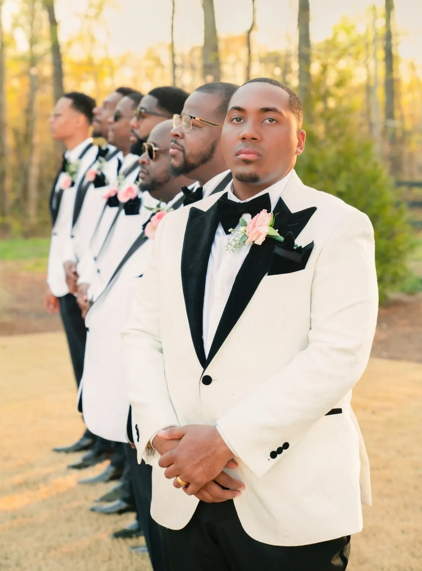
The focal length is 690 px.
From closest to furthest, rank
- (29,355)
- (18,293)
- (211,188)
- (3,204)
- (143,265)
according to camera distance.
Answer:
1. (211,188)
2. (143,265)
3. (29,355)
4. (18,293)
5. (3,204)

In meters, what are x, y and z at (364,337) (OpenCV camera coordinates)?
(0.44, 0.15, 1.99)

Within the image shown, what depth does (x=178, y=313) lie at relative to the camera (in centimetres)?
223

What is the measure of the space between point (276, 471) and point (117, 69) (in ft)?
130

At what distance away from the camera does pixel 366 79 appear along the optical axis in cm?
3494

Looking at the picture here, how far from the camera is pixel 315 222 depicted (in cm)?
209

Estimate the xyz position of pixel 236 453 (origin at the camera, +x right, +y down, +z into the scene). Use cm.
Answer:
(7, 49, 200)

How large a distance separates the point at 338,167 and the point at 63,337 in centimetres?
505

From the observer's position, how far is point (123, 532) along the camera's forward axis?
4043 mm

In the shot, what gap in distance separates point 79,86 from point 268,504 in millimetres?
42713

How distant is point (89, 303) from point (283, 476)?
280 centimetres

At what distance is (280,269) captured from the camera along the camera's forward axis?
205 cm

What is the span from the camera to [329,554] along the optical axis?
6.85 ft

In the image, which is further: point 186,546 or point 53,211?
point 53,211

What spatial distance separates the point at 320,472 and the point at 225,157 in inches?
40.1

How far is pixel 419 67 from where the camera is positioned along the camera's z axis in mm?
33975

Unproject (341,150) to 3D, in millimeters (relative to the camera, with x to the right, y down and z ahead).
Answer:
(2073, -2145, 10914)

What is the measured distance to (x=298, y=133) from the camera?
2.28m

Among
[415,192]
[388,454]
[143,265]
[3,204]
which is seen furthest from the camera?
[415,192]

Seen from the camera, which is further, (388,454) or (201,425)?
(388,454)

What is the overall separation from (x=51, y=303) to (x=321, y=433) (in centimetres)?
414

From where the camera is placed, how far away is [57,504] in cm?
454

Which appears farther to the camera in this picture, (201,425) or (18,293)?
(18,293)
